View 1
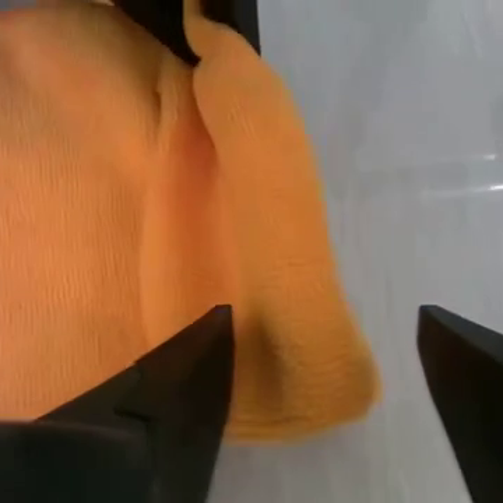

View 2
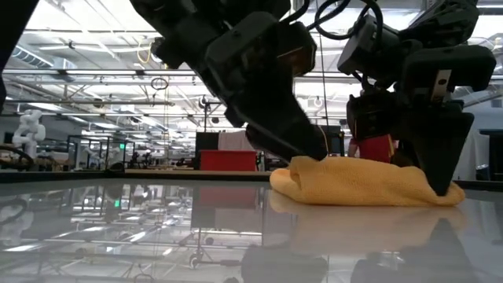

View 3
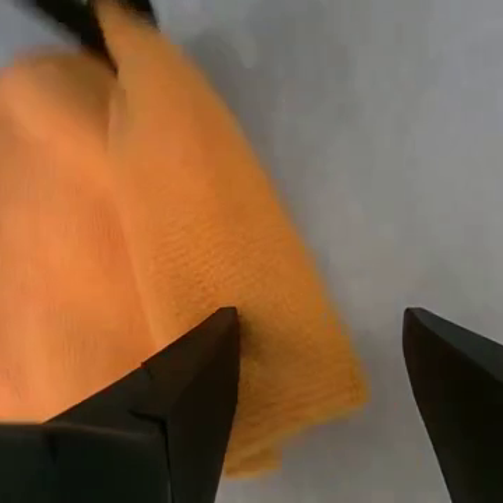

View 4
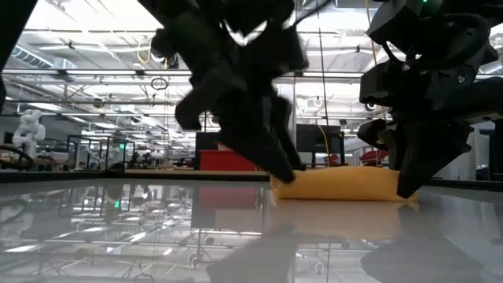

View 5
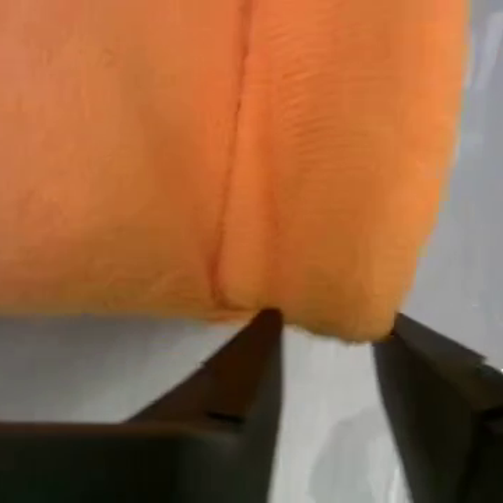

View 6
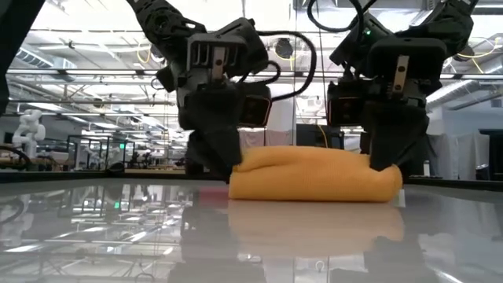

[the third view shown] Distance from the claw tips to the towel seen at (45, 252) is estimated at 10 cm.
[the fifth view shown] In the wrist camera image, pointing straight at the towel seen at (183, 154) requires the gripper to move up.
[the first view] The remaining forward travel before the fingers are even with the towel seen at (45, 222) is 4 cm.
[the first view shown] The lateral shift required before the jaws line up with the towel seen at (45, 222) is 9 cm to the left.
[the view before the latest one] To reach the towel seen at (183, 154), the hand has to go left.
